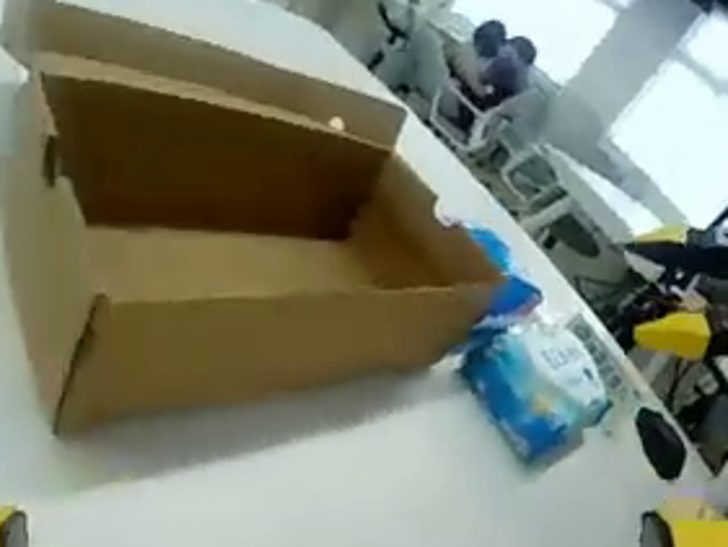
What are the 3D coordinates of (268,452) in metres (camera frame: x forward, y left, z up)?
(0.269, 0.049, -0.092)

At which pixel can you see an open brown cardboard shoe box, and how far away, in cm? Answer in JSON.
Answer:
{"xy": [216, 234], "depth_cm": 37.3}

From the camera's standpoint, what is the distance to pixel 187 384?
0.763 ft

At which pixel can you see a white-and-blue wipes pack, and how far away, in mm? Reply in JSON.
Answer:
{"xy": [532, 382], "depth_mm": 394}

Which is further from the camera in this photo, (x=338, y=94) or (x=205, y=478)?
(x=338, y=94)

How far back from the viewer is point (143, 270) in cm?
30.4

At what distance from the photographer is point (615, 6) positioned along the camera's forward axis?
4.263 m

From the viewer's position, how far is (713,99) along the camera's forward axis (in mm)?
3821

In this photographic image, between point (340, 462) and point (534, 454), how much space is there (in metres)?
0.173

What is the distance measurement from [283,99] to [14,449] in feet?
1.358

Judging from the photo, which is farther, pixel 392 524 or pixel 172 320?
pixel 392 524

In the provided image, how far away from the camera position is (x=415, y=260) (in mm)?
430

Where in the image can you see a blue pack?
(506, 263)

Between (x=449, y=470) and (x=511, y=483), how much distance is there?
6.3 cm

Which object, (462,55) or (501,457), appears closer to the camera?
(501,457)

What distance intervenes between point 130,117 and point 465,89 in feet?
9.907

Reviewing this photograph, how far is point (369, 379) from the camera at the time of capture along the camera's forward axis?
1.186 feet

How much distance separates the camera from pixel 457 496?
12.88 inches

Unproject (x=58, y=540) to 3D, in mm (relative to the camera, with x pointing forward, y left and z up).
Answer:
(171, 118, -104)

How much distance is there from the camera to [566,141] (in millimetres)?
2668
